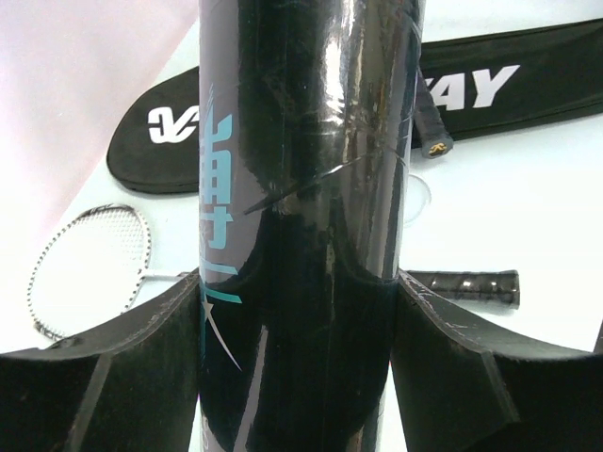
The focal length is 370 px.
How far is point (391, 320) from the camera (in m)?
0.116
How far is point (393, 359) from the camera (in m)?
0.128
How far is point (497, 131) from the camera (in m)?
0.366
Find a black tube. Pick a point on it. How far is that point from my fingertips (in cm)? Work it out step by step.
Where the fingertips would meet: at (300, 272), depth ≈ 14.9 cm
Black tube: at (306, 80), depth ≈ 9.0 cm
Ahead = object depth - fingertip depth = 9.0 - 14.9 = -5.9 cm
Right of the fingertips ≈ 0.2 cm
Down from the fingertips ≈ -5.4 cm
Distance = sqrt(ahead^2 + right^2 + down^2) = sqrt((-5.9)^2 + 0.2^2 + (-5.4)^2) = 8.0 cm
